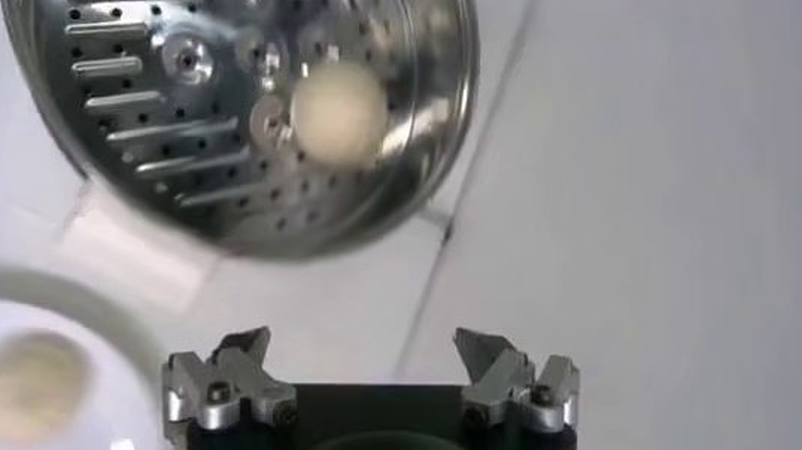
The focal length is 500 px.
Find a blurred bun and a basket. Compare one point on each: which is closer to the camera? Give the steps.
Blurred bun: at (30, 383), depth ≈ 40.5 cm
Basket: at (158, 82), depth ≈ 32.8 cm
Comparison: 32.8 < 40.5
Closer: basket
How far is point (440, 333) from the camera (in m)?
0.610
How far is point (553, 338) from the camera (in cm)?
67.7
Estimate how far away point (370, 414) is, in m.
0.150
